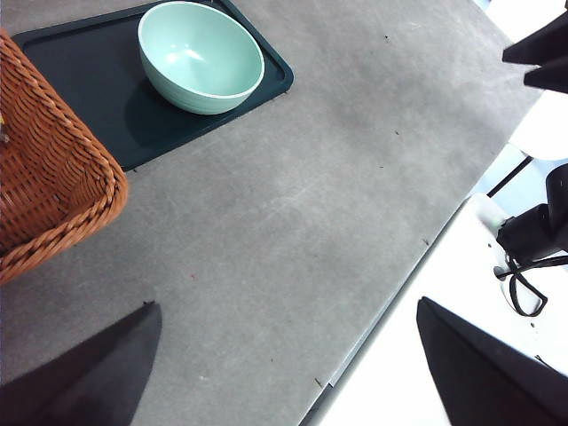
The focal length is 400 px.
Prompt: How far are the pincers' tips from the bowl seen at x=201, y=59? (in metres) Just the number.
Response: 0.392

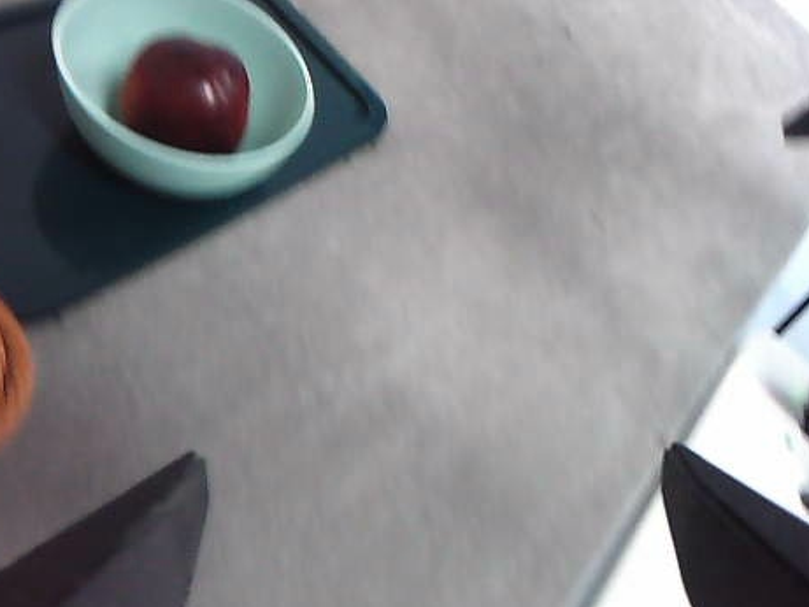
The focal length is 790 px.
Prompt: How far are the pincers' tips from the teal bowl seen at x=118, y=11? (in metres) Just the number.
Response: 0.364

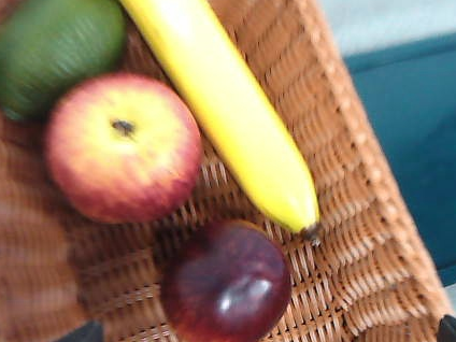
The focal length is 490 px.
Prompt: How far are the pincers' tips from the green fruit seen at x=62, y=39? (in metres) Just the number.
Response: 0.187

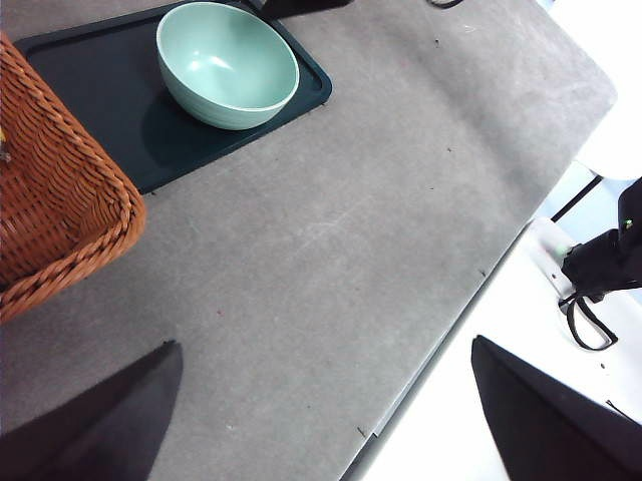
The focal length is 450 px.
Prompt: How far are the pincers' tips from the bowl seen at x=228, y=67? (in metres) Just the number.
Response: 0.392

